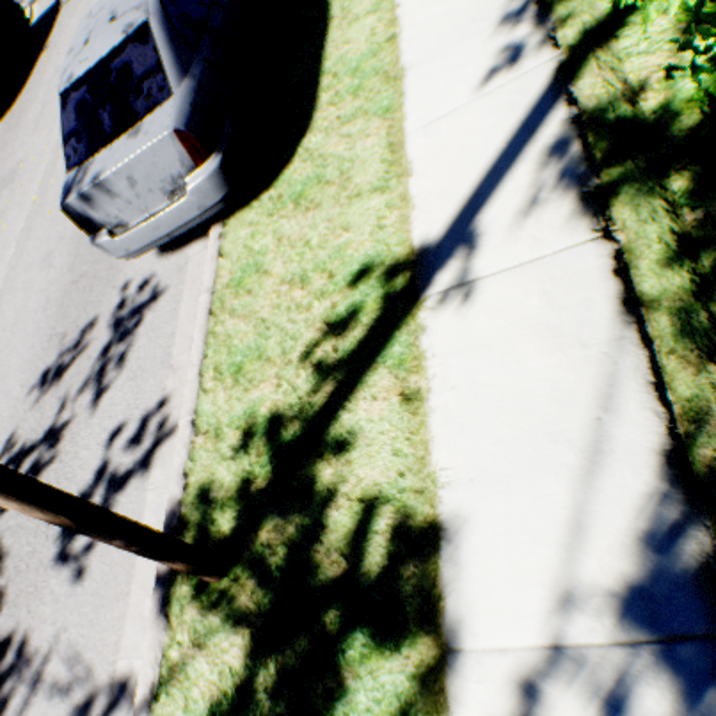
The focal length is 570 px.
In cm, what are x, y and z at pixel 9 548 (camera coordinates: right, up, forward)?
(-335, -182, 491)

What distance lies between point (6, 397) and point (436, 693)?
6.16m

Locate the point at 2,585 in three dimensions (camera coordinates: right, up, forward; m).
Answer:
(-3.29, -2.10, 4.68)

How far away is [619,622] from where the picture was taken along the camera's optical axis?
2465 mm

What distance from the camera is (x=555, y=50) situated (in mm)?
4692

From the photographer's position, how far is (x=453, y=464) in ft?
10.6

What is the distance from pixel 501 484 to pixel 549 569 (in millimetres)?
497

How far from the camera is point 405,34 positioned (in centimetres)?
587

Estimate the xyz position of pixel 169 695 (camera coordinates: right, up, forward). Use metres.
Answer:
(-1.18, -2.11, 3.19)

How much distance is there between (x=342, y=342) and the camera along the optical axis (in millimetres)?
4129

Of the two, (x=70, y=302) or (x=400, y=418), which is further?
(x=70, y=302)

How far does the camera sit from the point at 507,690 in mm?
2485

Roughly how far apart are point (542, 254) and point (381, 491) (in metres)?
1.74

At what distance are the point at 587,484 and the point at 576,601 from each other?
57 cm

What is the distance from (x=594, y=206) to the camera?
3749 mm

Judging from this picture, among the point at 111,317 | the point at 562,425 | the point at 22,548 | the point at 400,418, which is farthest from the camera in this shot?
the point at 111,317

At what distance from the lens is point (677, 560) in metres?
2.51

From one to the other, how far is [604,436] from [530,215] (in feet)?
5.34

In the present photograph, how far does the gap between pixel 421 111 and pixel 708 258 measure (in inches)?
105

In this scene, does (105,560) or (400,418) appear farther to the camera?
(105,560)

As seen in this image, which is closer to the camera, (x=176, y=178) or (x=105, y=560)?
(x=105, y=560)

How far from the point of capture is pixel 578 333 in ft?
10.9

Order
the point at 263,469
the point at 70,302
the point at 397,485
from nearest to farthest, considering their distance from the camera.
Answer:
the point at 397,485
the point at 263,469
the point at 70,302
